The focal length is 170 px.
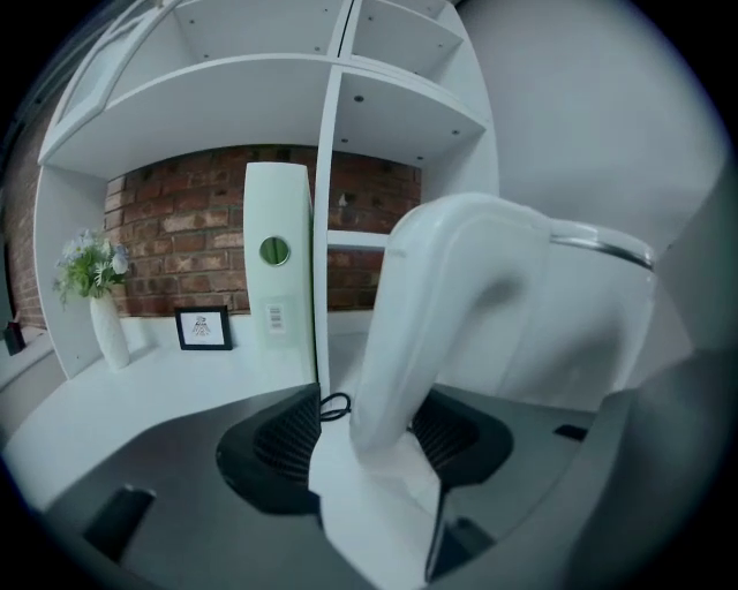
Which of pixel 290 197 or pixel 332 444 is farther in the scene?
pixel 332 444

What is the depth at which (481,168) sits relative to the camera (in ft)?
0.805

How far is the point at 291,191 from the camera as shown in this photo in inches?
5.67

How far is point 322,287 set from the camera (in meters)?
0.199

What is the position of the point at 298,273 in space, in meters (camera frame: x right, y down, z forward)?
(-0.073, -0.023, 0.168)

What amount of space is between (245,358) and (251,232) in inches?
13.41

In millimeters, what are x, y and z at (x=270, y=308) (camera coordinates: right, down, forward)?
(-103, 13, 166)

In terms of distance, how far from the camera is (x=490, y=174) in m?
0.235

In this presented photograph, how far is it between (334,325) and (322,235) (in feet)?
1.083

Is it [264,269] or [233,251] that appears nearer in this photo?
[264,269]

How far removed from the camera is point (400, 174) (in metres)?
0.490

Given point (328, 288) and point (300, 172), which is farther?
point (328, 288)

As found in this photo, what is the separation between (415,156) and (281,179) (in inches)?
14.73

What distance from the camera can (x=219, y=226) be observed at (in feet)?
1.209

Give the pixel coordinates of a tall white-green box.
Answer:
[276,277]

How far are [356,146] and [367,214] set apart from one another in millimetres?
194

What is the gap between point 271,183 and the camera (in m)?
0.135

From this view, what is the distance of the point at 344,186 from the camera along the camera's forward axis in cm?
45.1
